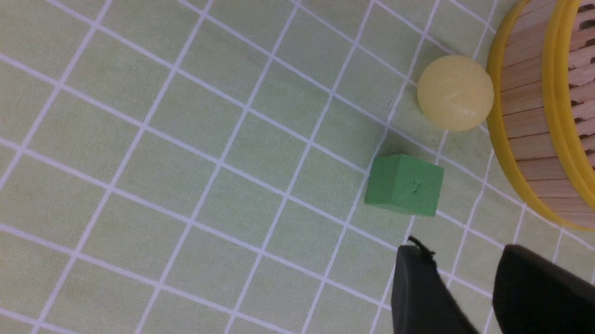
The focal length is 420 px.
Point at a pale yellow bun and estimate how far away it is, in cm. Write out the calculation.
Location: (455, 93)
Edges: (455, 54), (455, 131)
Span in the image = 131 - 54 = 77 px
Actual span ≈ 5.4 cm
Depth = focal length * actual span / span in the image = 420 * 5.4 / 77 = 29.5 cm
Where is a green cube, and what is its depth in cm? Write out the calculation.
Location: (403, 186)
Edges: (370, 174), (440, 193)
Span in the image = sqrt((440 - 370)^2 + (193 - 174)^2) = 73 px
Actual span ≈ 4.8 cm
Depth = focal length * actual span / span in the image = 420 * 4.8 / 73 = 27.6 cm
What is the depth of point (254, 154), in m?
0.267
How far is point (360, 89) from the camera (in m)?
0.299
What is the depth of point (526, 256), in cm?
10.7
